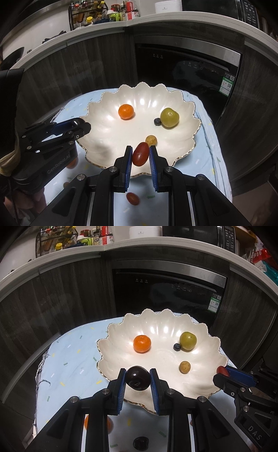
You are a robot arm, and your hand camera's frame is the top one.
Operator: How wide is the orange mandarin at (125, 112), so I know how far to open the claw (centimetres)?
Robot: 4.5 cm
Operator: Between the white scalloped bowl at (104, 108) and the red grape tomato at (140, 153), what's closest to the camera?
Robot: the red grape tomato
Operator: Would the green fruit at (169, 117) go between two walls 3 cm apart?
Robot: no
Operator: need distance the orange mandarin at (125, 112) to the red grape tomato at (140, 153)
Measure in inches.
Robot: 7.7 in
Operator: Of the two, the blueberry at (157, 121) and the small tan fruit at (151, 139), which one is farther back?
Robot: the blueberry
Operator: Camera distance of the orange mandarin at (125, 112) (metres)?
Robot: 0.292 m
